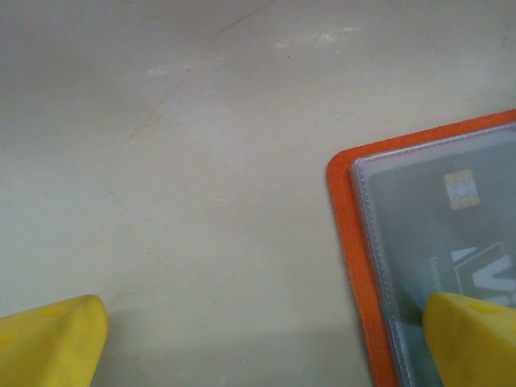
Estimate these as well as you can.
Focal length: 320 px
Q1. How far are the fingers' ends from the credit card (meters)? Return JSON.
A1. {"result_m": 0.065}

